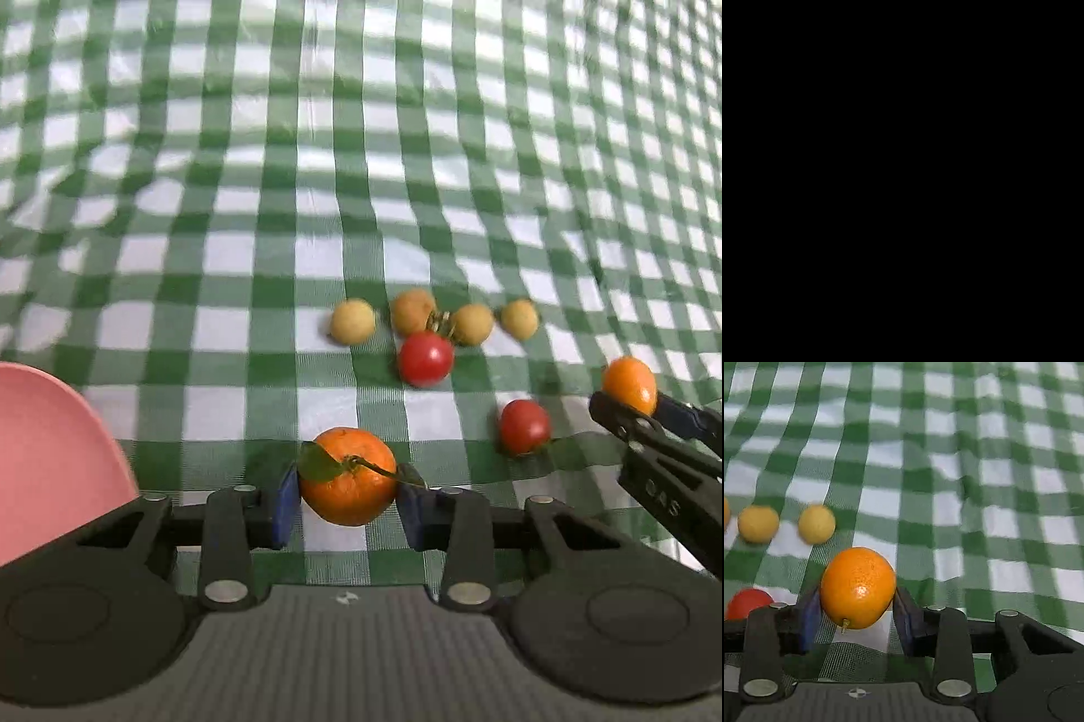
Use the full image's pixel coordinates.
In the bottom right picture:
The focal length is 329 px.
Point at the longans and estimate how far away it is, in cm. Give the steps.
Position in the image: (758, 524)
Edges: (737, 524), (779, 524)
Apparent span = 779 - 737 = 42 px
Real span ≈ 3.0 cm
Distance = focal length · real span / apparent span = 329 · 3.0 / 42 = 23.5 cm
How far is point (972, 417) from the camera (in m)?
0.33
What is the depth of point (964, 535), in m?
0.24
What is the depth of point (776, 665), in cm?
6.6
